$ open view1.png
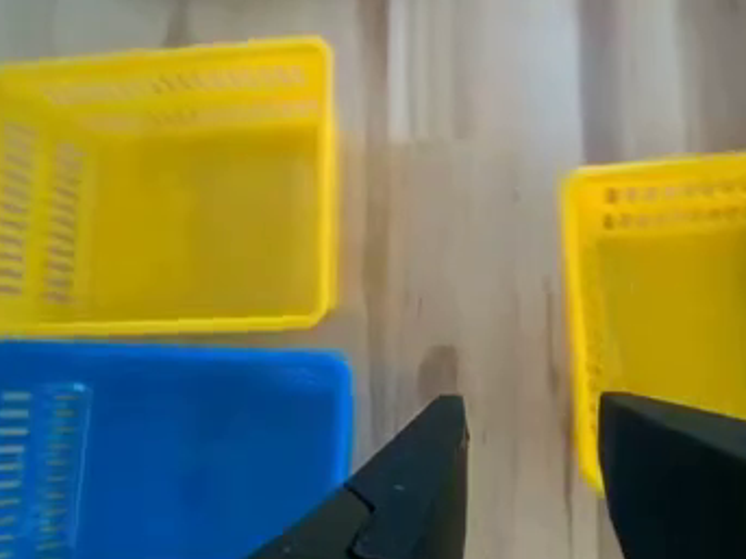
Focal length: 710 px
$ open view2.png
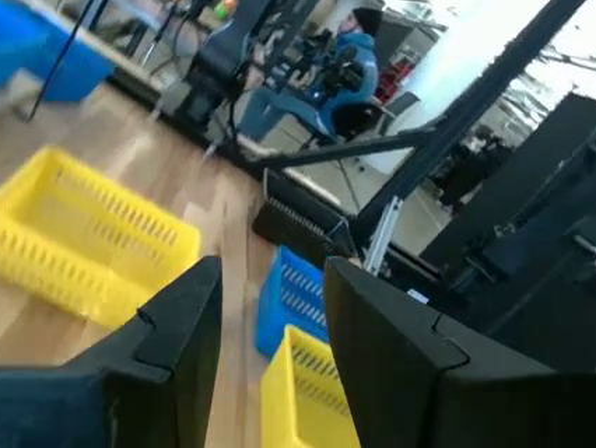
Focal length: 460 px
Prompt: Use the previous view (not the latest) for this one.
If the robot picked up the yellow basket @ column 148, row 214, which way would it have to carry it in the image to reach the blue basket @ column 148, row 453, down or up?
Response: down

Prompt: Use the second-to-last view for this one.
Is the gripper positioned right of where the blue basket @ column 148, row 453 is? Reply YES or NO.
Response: YES

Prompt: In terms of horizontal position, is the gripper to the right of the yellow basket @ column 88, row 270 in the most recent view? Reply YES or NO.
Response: YES

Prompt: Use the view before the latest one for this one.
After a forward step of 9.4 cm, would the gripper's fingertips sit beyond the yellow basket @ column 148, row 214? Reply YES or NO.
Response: NO

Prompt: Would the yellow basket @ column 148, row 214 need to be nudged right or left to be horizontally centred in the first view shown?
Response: right

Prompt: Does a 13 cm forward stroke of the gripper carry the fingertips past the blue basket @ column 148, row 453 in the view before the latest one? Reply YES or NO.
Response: NO

